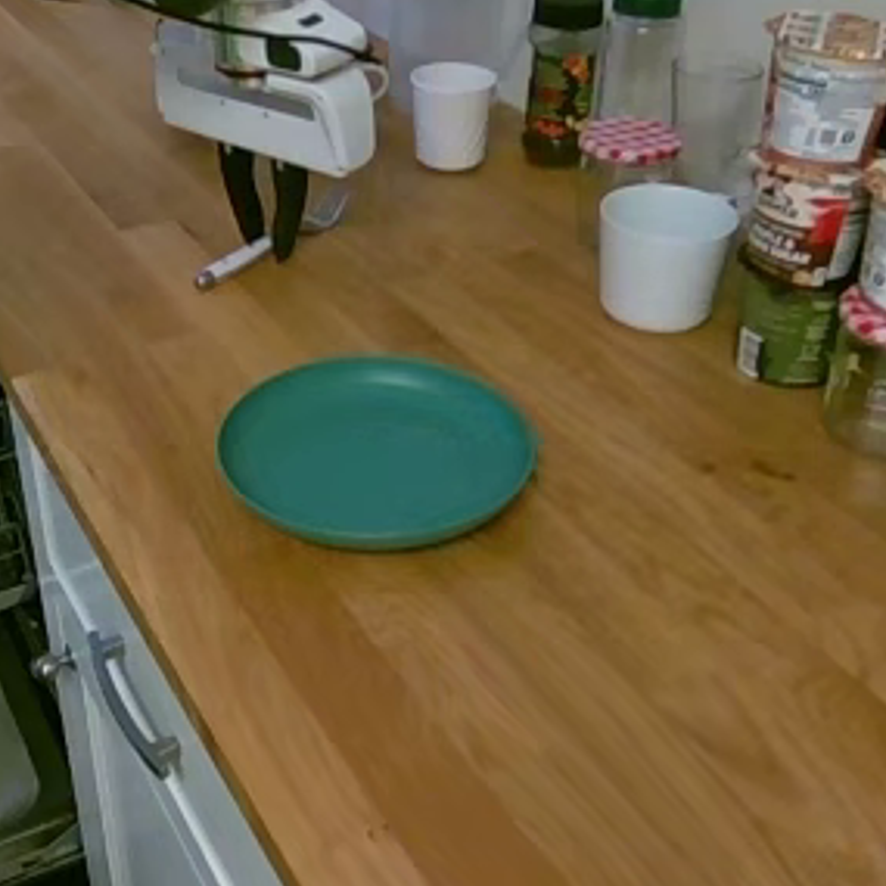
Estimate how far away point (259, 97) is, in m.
0.904
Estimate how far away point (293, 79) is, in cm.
85.5
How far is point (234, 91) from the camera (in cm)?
91.9
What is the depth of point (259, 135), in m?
0.920
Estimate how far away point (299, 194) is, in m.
0.948
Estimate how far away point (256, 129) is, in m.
0.919
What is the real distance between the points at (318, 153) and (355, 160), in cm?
2.9
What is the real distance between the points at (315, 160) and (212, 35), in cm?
11.5
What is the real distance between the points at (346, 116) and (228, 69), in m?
0.103
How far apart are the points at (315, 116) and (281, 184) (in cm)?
8.4
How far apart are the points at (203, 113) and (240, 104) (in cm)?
4.6
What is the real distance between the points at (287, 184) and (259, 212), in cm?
7.2
